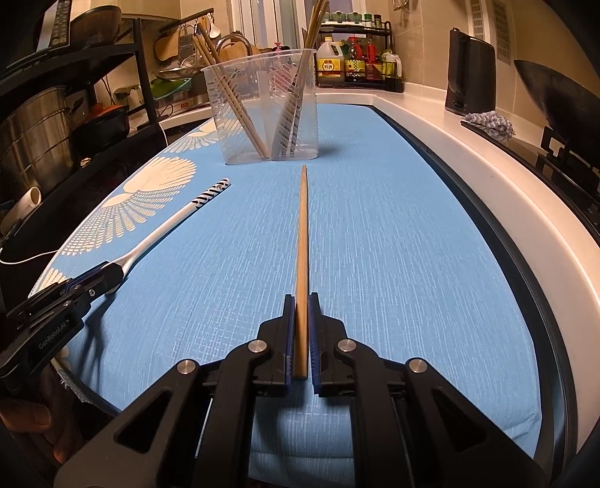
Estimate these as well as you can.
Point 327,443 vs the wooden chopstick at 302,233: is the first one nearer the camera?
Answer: Yes.
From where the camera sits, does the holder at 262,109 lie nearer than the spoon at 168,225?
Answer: No.
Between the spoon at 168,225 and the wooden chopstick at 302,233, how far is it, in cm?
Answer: About 13.6 cm.
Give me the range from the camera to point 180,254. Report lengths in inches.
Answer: About 6.9 in.
